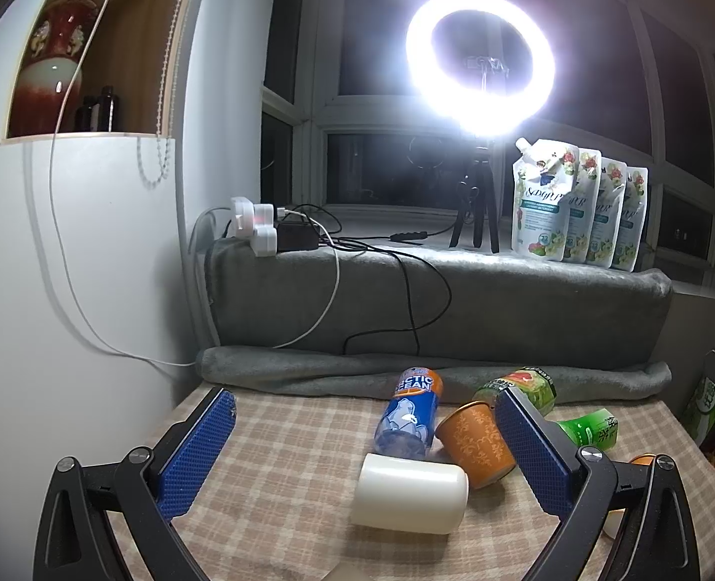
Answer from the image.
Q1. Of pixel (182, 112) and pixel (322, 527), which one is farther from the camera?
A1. Farther: pixel (182, 112)

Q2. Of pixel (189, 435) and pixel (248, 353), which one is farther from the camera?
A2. Farther: pixel (248, 353)

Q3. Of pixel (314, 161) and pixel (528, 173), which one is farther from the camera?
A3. Farther: pixel (314, 161)

